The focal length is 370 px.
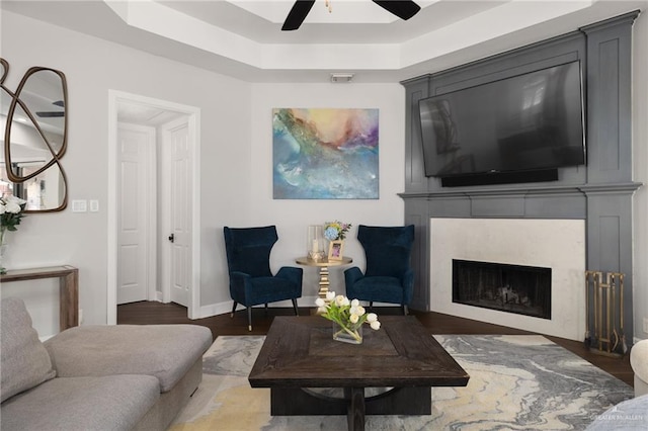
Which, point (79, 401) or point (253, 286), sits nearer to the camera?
point (79, 401)

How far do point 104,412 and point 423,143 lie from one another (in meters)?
3.99

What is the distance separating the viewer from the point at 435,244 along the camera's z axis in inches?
177

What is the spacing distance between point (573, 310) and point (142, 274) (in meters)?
5.15

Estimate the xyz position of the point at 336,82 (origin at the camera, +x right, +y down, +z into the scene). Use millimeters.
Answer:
(159, -1676, 4633)

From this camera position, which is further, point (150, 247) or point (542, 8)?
point (150, 247)

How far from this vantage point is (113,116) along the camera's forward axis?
3.56 meters

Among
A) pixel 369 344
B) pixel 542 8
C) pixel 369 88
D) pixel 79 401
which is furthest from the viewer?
pixel 369 88

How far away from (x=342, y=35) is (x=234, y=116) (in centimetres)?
161

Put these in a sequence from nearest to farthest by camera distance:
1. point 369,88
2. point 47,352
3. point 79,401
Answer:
point 79,401
point 47,352
point 369,88

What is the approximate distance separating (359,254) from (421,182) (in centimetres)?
120

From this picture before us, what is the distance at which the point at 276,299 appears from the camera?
4.02 m

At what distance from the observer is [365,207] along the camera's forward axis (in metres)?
4.72

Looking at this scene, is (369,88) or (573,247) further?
(369,88)

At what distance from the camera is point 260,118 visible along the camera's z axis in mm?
4738

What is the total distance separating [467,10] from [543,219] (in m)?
2.19

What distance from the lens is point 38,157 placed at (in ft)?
10.3

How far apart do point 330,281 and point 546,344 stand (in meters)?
2.42

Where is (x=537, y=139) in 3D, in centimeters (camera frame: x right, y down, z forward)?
(209, -75, 361)

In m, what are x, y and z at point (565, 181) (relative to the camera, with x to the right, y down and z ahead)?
(2.34, -0.33, 3.57)

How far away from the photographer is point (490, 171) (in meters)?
3.95

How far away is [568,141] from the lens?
3426 mm

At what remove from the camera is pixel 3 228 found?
2.83m
